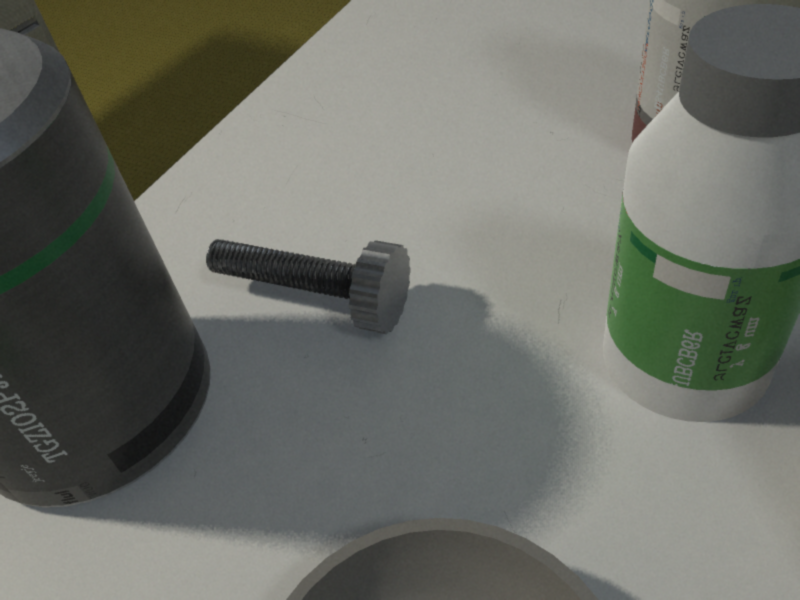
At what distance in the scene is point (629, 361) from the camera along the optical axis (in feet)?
0.672

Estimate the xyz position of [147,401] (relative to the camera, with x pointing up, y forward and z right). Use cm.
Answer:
(-2.7, 19.8, -6.8)

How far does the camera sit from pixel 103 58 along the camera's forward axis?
1917 millimetres

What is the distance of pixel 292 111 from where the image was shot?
1.114ft

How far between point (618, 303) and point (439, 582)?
0.281 feet

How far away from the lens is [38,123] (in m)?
0.149

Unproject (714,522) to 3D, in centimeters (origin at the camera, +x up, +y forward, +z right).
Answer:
(-5.6, 18.6, 7.9)

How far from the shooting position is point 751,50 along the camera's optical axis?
146 mm

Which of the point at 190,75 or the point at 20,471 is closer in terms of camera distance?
the point at 20,471

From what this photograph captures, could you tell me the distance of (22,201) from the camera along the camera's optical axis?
5.84 inches

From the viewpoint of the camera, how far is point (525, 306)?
242 millimetres

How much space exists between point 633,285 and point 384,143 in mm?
156

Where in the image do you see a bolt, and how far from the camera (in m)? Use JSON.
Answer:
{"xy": [367, 284], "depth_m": 0.223}

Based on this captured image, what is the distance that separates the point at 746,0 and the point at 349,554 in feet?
0.646

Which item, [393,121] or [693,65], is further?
[393,121]

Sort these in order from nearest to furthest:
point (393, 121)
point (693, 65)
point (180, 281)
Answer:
point (693, 65), point (180, 281), point (393, 121)

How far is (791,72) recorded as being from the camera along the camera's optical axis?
0.140m

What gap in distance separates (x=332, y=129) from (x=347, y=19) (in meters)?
0.102
